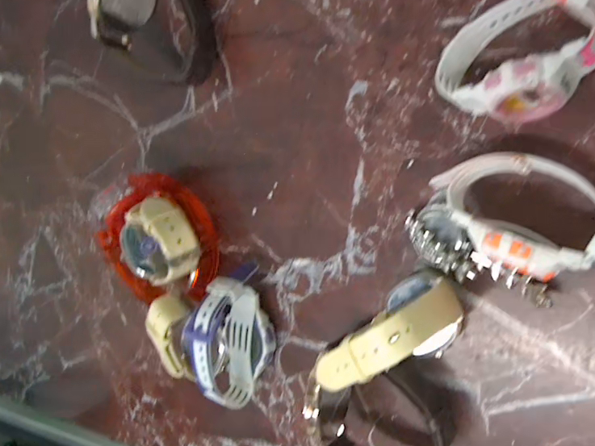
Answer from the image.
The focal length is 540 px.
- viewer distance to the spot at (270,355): 0.32 metres.
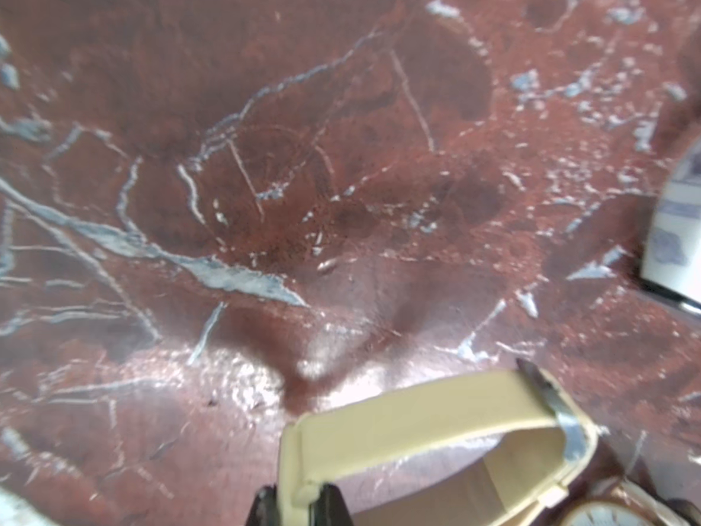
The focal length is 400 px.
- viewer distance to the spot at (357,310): 0.12 metres.
